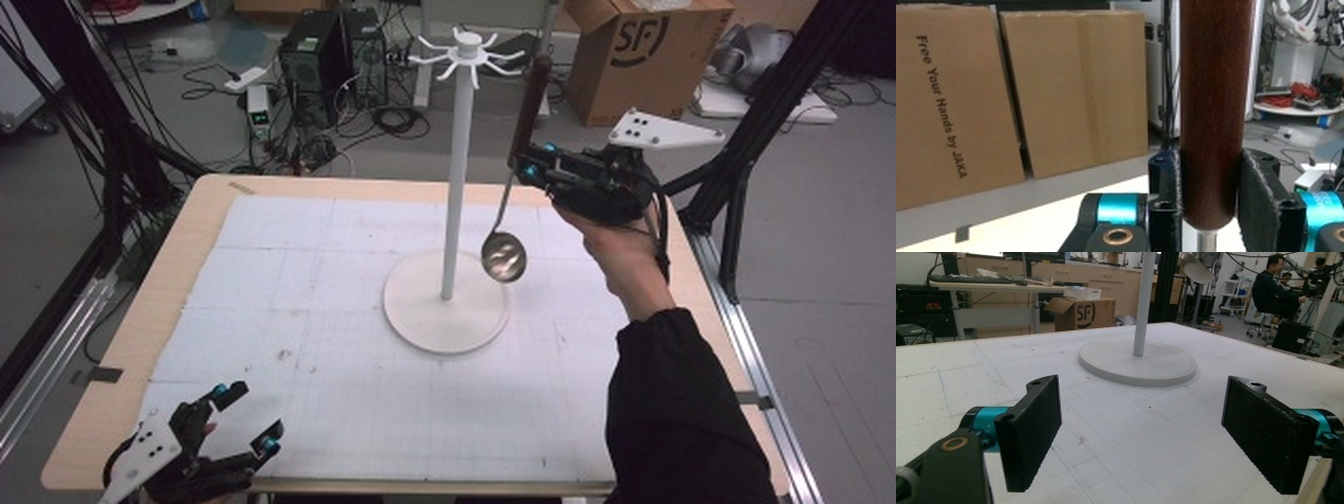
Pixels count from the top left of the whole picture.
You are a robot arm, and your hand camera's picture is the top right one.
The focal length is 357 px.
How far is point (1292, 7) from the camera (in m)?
2.620
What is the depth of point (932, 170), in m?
1.818
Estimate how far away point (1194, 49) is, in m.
0.086
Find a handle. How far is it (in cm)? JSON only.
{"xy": [1217, 94], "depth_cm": 8.8}
